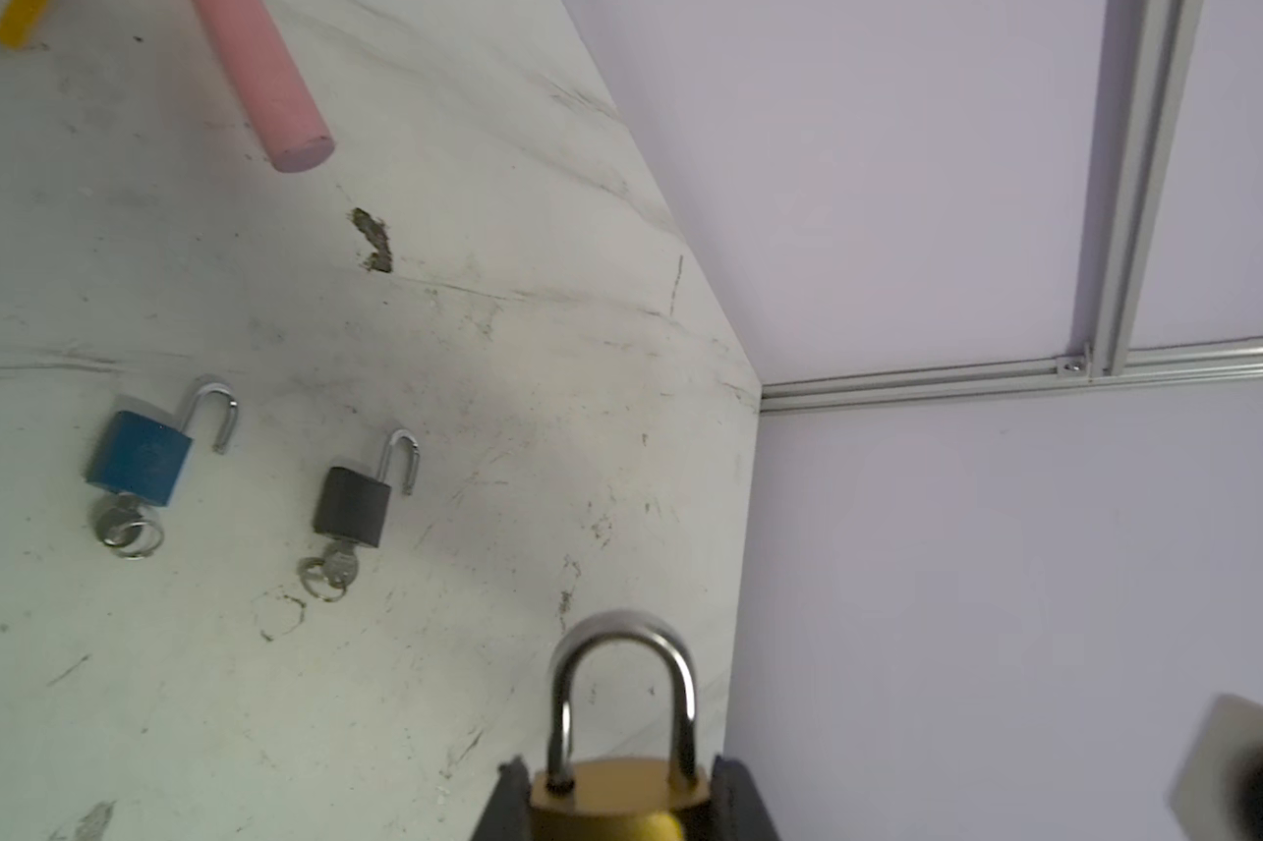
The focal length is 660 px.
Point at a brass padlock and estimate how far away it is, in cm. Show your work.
Location: (620, 812)
Edge pixels: (531, 796), (709, 796)
Size in the image = 709 − 531 = 178 px
Actual size ≈ 2.3 cm
Distance = focal length × actual size / size in the image = 660 × 2.3 / 178 = 8.5 cm
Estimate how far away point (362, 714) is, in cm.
31.0
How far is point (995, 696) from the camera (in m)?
0.676
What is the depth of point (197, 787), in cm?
24.4
